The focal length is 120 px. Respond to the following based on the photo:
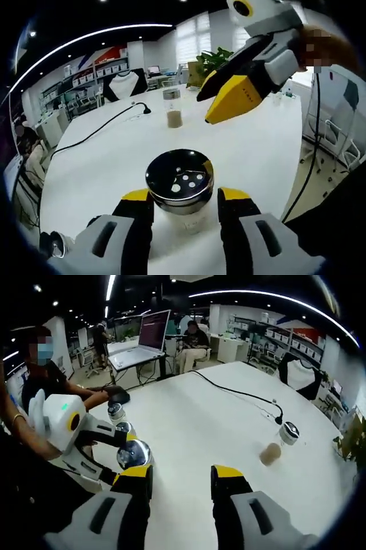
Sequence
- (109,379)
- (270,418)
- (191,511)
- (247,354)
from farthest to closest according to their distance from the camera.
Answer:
1. (247,354)
2. (109,379)
3. (270,418)
4. (191,511)

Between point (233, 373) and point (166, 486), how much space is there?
28.90 inches

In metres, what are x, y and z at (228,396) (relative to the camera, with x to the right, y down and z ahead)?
(0.204, -0.066, 0.492)

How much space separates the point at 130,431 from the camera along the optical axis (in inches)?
9.26

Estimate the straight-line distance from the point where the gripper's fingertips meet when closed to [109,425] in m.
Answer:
0.149

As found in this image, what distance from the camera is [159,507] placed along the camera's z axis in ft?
0.613

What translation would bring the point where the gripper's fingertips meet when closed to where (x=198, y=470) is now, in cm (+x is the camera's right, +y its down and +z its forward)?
(2.9, 8.2, 13.0)

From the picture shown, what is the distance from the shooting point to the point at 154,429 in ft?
1.155

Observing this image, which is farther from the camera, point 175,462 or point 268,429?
point 268,429

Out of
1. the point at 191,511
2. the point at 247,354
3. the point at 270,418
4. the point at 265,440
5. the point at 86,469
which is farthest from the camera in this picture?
the point at 247,354

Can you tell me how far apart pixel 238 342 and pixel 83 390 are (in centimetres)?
372.6

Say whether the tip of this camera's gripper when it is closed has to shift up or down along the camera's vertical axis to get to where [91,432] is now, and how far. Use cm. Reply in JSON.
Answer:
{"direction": "up", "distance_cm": 2.3}

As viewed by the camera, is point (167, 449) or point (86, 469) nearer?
point (86, 469)

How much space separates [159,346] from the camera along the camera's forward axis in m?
0.553

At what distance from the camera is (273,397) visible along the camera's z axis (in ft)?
1.678

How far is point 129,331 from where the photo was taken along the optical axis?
2.265 meters

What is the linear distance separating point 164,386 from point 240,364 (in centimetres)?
74.3

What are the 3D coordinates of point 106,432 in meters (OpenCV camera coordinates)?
(-0.124, 0.034, 0.170)

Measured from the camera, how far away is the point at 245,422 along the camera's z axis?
1.232 feet

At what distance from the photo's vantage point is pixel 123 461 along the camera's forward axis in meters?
0.147

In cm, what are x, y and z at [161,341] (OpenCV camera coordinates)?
(-10.2, -36.0, 53.2)

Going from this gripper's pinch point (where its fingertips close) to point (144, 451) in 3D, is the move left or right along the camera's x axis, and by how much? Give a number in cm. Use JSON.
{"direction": "left", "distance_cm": 6.5}

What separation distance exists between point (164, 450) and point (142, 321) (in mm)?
852

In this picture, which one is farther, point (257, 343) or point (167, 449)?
point (257, 343)

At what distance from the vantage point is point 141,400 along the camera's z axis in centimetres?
46.6

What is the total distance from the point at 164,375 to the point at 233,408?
1.921 feet

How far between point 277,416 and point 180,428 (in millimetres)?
411
